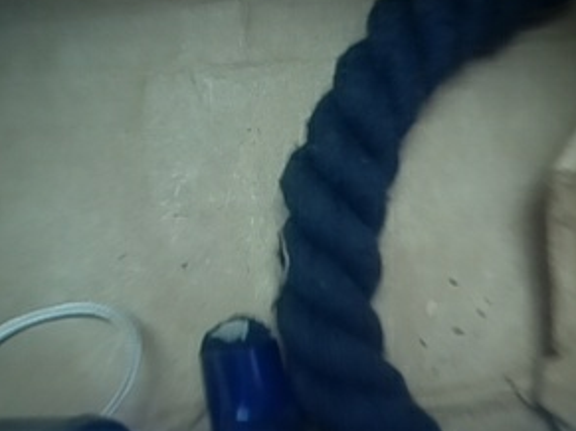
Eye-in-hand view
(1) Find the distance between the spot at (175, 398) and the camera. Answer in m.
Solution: 0.109 m
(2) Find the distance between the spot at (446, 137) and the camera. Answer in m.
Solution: 0.119 m
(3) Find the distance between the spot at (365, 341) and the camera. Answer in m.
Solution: 0.102 m
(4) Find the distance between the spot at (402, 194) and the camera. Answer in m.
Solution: 0.117 m
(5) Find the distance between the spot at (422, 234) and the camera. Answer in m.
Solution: 0.116 m
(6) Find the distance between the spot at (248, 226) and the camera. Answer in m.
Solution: 0.115 m
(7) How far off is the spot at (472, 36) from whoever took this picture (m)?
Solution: 0.115 m
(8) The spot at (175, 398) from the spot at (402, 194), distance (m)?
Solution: 0.052 m
